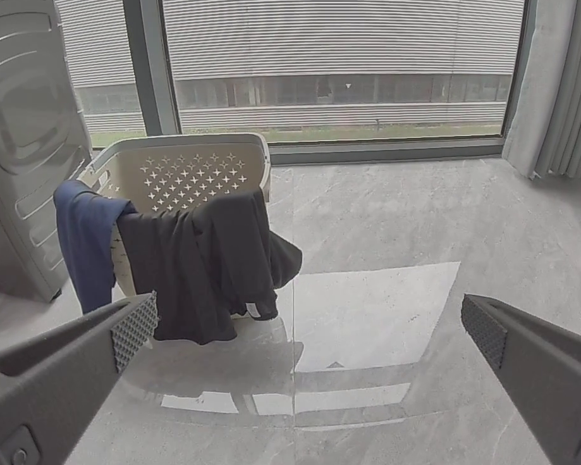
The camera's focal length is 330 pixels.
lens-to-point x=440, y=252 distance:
35.0 in.
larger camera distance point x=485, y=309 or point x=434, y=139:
Point x=434, y=139.
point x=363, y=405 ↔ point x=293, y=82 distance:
40.8 in.
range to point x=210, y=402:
24.8 in.
